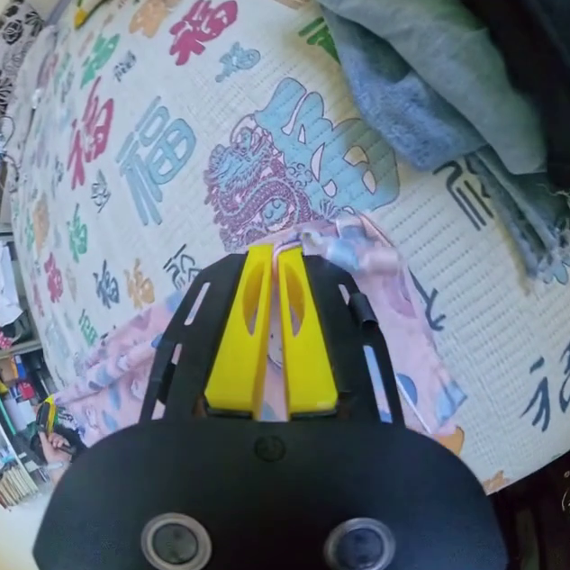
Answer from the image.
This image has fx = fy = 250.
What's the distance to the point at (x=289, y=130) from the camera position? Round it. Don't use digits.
nineteen centimetres

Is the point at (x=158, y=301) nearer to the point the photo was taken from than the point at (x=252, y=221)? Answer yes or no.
no

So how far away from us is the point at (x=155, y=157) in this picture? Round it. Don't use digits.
twenty-five centimetres

